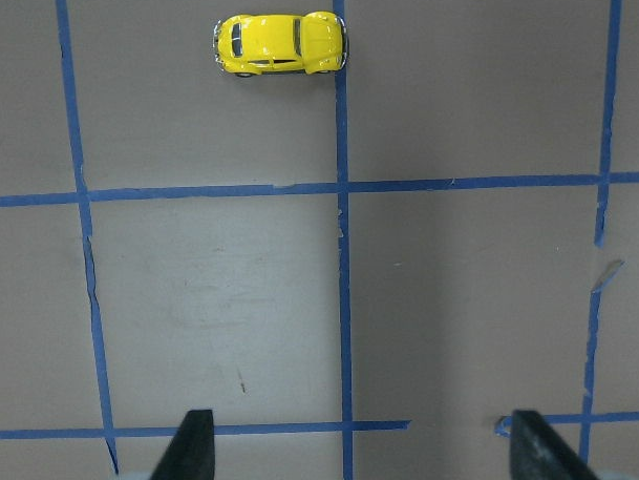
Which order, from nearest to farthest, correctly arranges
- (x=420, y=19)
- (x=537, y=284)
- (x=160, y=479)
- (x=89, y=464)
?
1. (x=160, y=479)
2. (x=420, y=19)
3. (x=537, y=284)
4. (x=89, y=464)

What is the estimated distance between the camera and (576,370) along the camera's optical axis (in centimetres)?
48.2

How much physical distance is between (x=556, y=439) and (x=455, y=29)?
1.285ft

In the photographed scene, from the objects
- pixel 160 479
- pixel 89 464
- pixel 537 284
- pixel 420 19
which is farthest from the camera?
pixel 89 464

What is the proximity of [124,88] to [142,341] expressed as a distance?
0.241m

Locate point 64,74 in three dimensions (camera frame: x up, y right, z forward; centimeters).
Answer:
(14.9, -22.9, 43.8)

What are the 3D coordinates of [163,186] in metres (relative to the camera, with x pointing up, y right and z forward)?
(0.050, -0.146, 0.455)

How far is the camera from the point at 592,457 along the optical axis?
49.8 cm

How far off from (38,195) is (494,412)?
49.3 cm

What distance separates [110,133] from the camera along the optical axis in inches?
17.59

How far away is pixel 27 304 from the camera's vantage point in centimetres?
47.4

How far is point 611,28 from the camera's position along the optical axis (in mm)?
428

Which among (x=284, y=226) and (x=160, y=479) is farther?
(x=284, y=226)

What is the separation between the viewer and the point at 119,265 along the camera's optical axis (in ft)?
1.533

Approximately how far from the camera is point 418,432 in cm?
49.4

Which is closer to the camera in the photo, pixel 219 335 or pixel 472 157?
pixel 472 157

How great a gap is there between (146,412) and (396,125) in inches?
14.79

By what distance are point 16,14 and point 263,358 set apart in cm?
38.6

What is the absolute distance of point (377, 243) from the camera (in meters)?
0.462

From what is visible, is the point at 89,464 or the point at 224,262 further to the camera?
the point at 89,464

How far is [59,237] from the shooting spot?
463mm

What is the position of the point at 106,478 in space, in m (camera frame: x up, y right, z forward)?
(-0.250, -0.223, 0.506)

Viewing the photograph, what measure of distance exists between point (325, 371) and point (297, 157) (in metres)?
0.212
